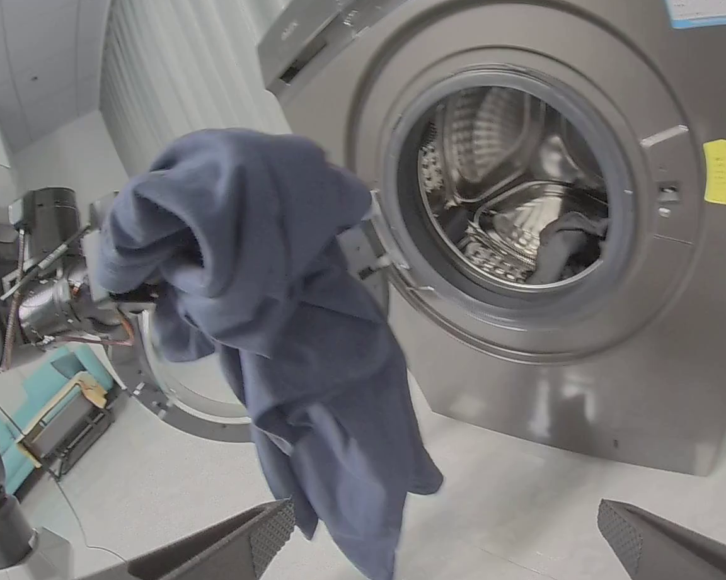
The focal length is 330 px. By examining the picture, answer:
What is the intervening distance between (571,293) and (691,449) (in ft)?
1.00

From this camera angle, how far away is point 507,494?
47.5 centimetres

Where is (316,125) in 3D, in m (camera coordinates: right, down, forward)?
(-0.079, -0.253, 0.492)

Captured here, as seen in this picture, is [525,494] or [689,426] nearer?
[689,426]

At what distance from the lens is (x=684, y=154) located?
0.18 meters

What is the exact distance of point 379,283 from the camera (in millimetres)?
511

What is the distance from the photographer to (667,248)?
22.9 cm

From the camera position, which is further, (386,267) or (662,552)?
(386,267)

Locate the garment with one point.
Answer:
(274,285)

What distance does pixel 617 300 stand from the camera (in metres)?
0.29

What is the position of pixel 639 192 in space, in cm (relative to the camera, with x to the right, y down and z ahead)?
(24.5, -10.1, 23.0)

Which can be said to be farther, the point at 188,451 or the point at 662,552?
the point at 188,451

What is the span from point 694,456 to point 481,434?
42.3 centimetres

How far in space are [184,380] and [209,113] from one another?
1764 mm

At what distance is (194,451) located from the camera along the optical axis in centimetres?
119.4

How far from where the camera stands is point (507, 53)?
0.26m

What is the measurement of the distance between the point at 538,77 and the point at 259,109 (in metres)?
1.42

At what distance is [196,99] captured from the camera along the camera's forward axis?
1.75 m
